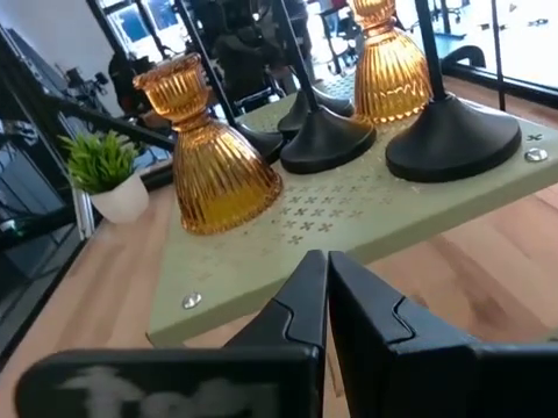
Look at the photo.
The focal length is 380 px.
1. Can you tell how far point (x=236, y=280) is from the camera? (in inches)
7.0 in
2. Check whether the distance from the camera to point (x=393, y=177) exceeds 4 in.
yep
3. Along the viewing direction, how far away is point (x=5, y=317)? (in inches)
102.7 in
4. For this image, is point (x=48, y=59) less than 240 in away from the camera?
yep
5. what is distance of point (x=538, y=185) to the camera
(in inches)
6.5 in
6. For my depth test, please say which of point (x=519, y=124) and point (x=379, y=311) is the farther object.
point (x=519, y=124)
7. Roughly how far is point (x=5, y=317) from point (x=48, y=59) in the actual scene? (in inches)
83.2 in
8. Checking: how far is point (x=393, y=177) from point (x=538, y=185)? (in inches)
2.6 in
